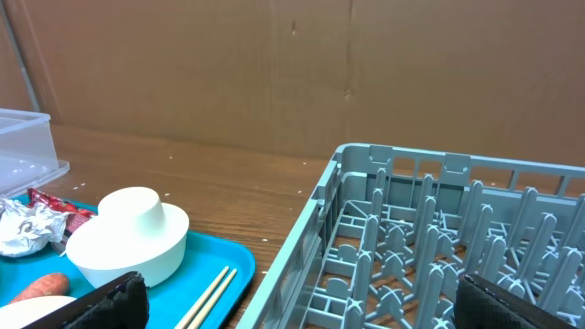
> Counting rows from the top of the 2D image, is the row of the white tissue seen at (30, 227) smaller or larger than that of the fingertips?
The row number is smaller for the white tissue seen at (30, 227).
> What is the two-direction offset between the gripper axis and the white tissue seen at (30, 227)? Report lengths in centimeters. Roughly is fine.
To center the white tissue seen at (30, 227) on the tool axis, the gripper moves 31 centimeters to the left and 14 centimeters down.
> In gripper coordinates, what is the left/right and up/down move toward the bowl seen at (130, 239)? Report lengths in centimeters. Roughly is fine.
To line the gripper up with the bowl seen at (130, 239) in its own frame, it should move 17 centimeters to the left and 12 centimeters down.
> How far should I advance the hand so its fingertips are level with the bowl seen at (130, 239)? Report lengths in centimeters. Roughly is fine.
I'd say 19 centimeters.
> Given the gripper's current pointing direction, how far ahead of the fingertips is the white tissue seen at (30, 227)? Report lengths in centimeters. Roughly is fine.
The white tissue seen at (30, 227) is 24 centimeters ahead.
